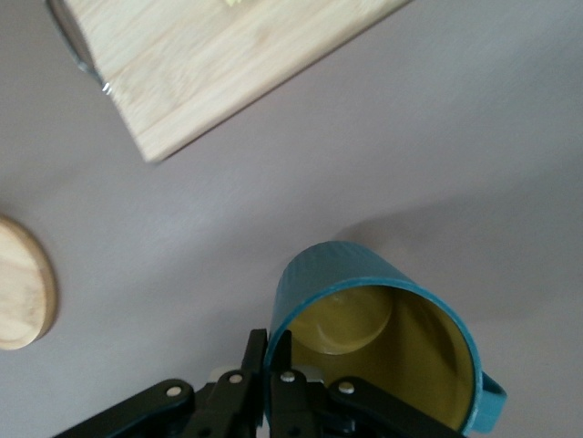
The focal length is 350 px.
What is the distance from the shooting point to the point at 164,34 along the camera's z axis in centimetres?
23.4

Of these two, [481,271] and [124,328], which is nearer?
[481,271]

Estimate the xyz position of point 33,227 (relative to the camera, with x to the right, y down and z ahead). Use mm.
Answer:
(-244, 7, 327)

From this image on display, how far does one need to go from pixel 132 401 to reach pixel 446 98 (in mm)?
223

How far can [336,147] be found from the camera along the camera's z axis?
0.239 m

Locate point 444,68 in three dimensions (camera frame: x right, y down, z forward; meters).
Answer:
(0.092, -0.092, 0.213)

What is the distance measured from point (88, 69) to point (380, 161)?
23.1 centimetres

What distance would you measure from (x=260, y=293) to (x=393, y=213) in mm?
119

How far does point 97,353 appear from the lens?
1.110 ft

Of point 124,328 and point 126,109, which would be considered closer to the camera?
point 126,109

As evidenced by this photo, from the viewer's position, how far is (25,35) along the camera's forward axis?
28.5cm

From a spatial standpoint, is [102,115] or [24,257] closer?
[102,115]

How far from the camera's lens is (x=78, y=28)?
0.859 feet

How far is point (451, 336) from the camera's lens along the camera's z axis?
0.501 ft

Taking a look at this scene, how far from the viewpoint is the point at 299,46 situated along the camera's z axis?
0.216m

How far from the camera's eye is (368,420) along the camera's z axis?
96mm

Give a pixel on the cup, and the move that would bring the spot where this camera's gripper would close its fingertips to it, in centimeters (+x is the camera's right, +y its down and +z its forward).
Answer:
(374,342), offset (6.1, 1.6, 5.6)

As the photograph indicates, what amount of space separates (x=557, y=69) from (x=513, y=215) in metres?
0.086
